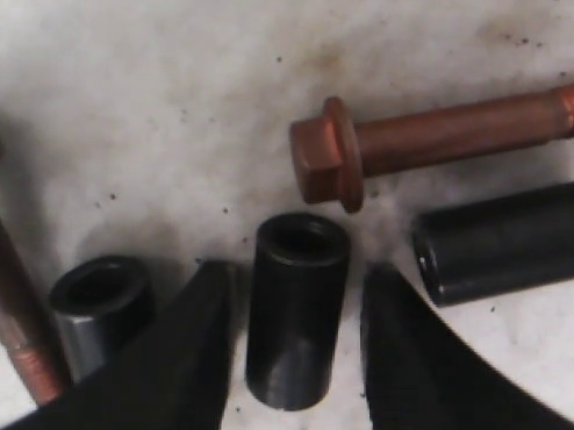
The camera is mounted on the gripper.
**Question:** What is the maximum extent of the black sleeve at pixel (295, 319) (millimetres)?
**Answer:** roughly 39 millimetres

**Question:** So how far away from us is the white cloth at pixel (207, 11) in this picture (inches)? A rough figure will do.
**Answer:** roughly 4 inches

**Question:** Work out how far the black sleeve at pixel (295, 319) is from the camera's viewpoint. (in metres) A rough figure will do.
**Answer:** roughly 0.11 metres

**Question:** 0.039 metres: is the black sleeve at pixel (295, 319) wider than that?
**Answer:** no

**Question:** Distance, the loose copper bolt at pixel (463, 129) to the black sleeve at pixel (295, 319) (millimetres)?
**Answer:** roughly 45 millimetres

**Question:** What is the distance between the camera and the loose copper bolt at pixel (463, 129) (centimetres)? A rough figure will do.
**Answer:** roughly 10 centimetres

